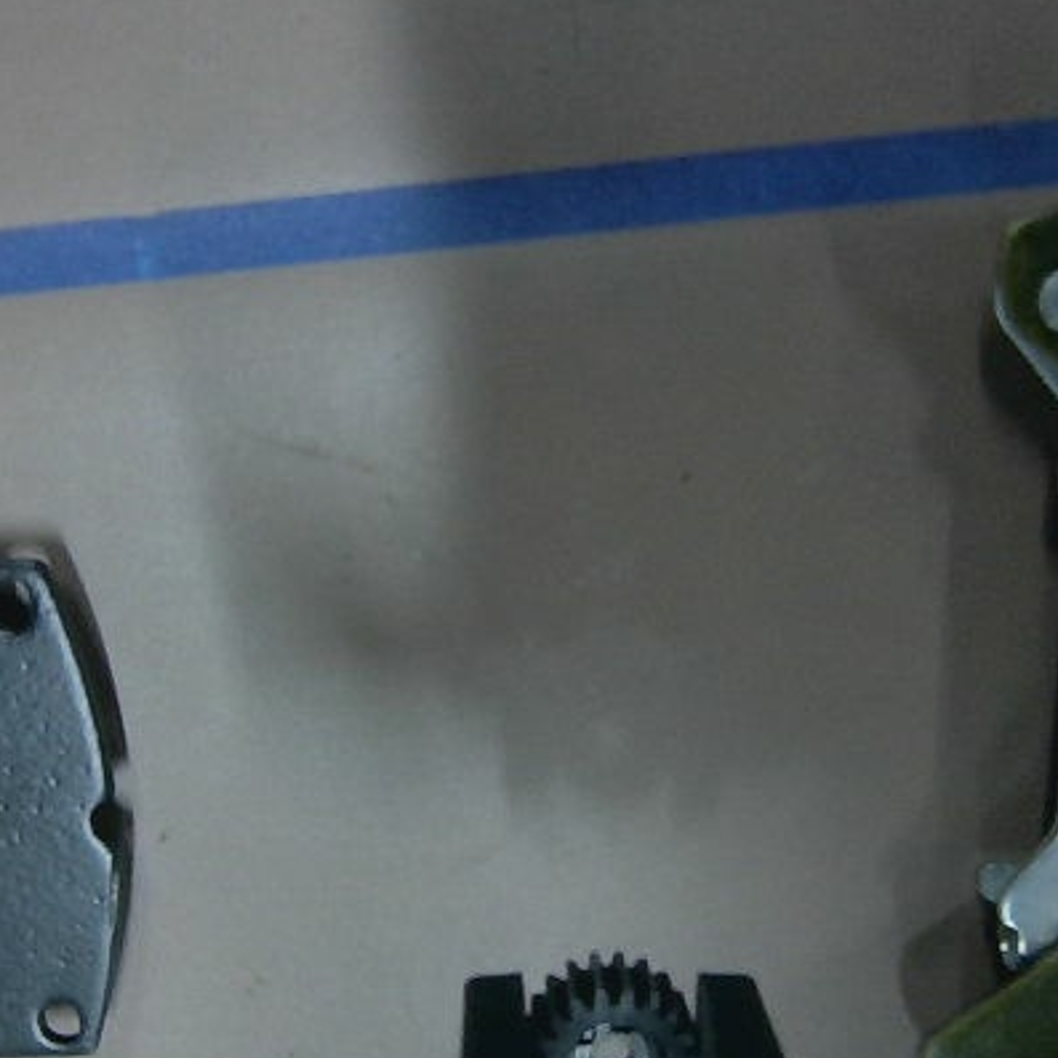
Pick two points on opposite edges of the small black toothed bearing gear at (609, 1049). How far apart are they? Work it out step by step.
Real span ≈ 1.7 cm
Endpoints: (543, 1052), (698, 1047)
Apparent span = sqrt((698 - 543)^2 + (1052 - 1047)^2) = 155 px
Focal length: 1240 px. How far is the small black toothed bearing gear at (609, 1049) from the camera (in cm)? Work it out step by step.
Depth = focal length * real span / apparent span = 1240 * 1.7 / 155 = 13.6 cm
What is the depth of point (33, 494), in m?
0.200
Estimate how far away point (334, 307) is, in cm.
19.4
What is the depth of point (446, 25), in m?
0.184
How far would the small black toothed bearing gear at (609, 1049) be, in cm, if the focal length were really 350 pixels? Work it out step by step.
Depth = focal length * real span / apparent span = 350 * 1.7 / 155 = 3.8 cm
